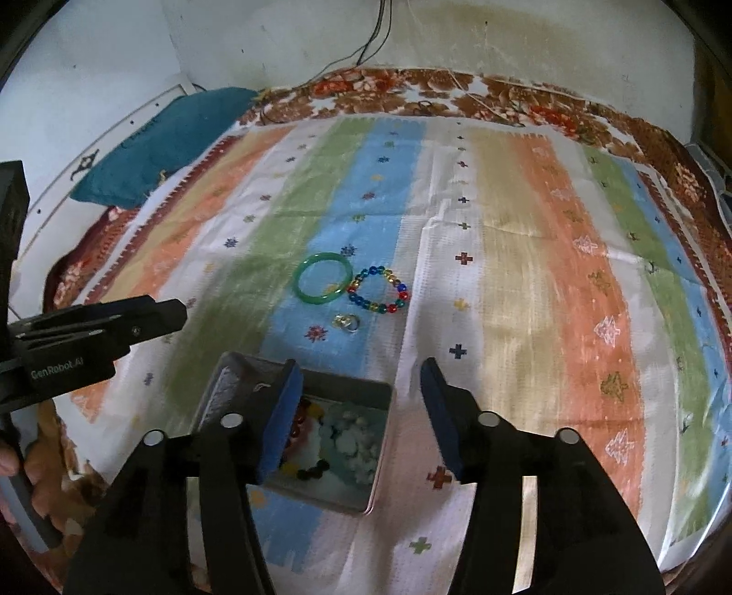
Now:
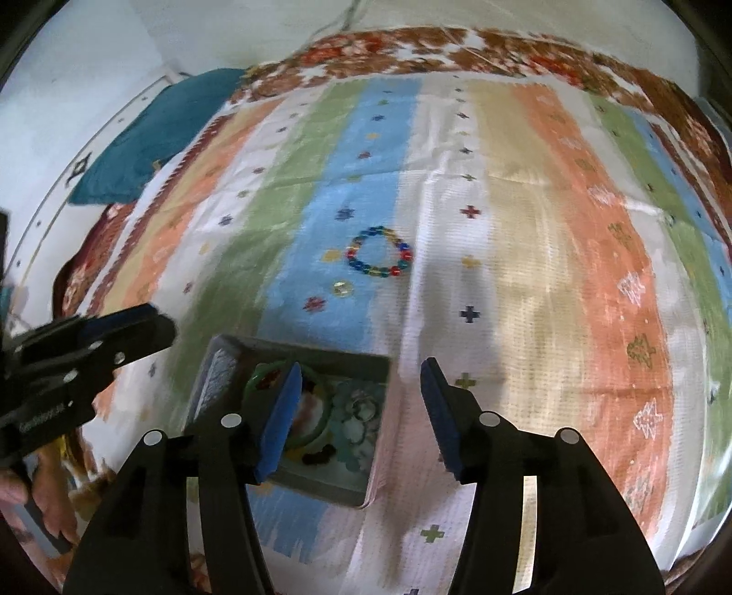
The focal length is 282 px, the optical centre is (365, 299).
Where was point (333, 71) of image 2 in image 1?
[342, 105]
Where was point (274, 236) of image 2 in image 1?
[278, 265]
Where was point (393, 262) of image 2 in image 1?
[391, 301]
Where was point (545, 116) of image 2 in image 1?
[539, 168]
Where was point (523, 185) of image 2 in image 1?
[513, 235]
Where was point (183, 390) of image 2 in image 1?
[181, 401]
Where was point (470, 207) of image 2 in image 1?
[464, 254]
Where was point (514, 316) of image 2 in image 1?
[498, 354]
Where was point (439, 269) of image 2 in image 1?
[433, 310]
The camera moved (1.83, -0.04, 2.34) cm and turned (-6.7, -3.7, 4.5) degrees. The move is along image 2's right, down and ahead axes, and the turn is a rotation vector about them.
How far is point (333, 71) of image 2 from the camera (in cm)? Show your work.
Match in image 1: (342, 105)
Lens distortion: too large to triangulate
Depth ≈ 58.5 cm
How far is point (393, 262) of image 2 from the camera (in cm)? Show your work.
Match in image 1: (391, 301)
Lens distortion: small
Without the rotation = (391, 301) rotated by (6.7, 3.7, -4.5) degrees = (409, 265)
Parallax in x = 409 - 393 = 16 px
Pixels from centre = 409 - 365 = 44 px
Depth = (focal length × move right - pixels from centre × move ahead) / parallax = (282 × 1.83 - 44 × 2.34) / 16 = (516.06 - 102.96) / 16 = 413.1 / 16 = 25.8 cm
